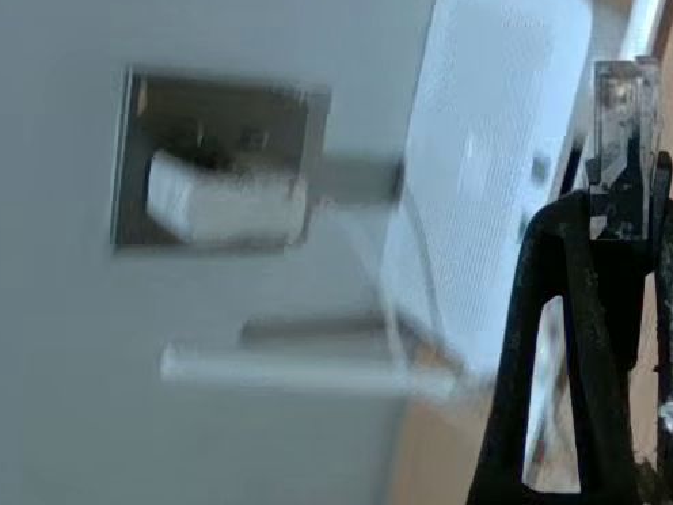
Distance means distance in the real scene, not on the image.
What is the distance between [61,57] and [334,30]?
14.3cm

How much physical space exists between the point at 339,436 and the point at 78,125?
291mm

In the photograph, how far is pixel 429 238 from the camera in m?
0.553

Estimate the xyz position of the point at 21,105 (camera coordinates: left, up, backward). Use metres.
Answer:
(0.145, 0.070, -0.460)

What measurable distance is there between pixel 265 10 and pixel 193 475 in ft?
0.988

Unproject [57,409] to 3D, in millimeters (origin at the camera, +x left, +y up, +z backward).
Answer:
(152, -88, -537)

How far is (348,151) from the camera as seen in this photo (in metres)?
0.555

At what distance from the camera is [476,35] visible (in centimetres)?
50.2

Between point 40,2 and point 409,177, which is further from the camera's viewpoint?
point 409,177

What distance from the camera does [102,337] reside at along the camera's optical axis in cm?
53.2

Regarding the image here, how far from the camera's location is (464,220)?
52.0 centimetres

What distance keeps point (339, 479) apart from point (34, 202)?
307 mm

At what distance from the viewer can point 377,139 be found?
56.0cm

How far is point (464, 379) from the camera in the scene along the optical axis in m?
0.529

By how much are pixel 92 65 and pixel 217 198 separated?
0.086 m

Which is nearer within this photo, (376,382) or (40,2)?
(40,2)

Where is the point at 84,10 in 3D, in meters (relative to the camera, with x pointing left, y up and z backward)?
(0.116, 0.115, -0.455)

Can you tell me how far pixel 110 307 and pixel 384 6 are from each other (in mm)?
231

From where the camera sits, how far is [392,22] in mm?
531

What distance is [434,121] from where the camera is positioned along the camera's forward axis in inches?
21.32
